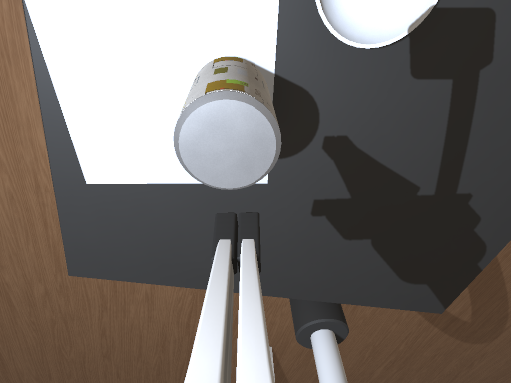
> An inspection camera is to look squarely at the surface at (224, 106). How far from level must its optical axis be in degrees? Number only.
90
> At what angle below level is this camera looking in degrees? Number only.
55
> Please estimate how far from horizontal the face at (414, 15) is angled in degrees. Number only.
60
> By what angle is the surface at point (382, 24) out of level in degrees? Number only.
42
